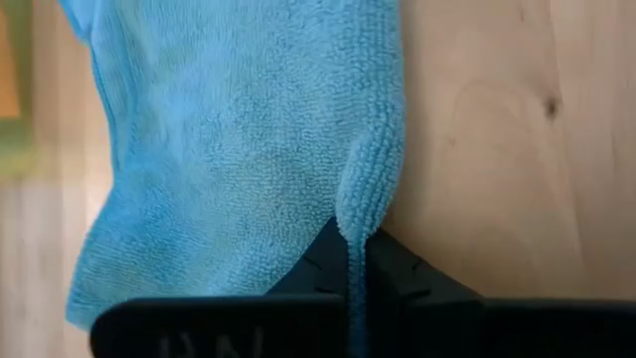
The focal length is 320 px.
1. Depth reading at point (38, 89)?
28.5 centimetres
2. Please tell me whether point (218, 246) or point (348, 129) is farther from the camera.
Point (218, 246)
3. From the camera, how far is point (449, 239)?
8.5 centimetres
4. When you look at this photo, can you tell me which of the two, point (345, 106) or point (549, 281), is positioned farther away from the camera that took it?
Point (345, 106)
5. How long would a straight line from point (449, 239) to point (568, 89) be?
4.3 centimetres
